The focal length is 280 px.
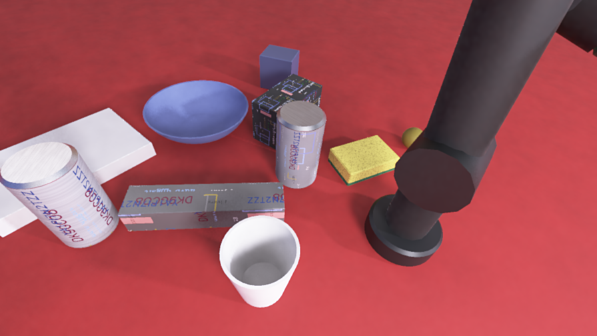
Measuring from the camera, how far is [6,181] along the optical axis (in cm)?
26.4

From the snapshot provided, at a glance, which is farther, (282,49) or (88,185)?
(282,49)

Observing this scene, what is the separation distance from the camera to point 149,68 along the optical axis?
2.164 feet

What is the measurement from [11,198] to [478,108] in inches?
21.02

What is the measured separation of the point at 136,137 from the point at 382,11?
3.333 ft

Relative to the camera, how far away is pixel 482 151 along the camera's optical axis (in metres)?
0.249

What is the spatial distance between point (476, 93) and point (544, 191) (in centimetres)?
39.8

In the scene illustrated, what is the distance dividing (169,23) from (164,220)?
0.730 m

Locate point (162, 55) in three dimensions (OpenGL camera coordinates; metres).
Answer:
(-0.340, 0.281, -0.707)

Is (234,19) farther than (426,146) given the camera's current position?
Yes

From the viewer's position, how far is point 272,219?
0.301m

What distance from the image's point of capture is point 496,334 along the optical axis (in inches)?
12.50

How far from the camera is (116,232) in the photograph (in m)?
0.368

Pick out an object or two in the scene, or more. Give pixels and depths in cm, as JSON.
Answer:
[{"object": "can", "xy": [298, 143], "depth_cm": 36.9}, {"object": "sponge", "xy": [362, 159], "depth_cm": 45.6}, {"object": "block", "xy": [277, 65], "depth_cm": 58.7}, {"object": "bowl", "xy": [196, 111], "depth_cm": 55.1}]

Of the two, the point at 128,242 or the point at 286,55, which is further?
the point at 286,55

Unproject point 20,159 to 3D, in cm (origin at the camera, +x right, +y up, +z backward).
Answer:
(-27.9, 0.8, -28.3)

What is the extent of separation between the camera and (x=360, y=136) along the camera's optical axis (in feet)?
1.785

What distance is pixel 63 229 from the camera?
1.033 ft
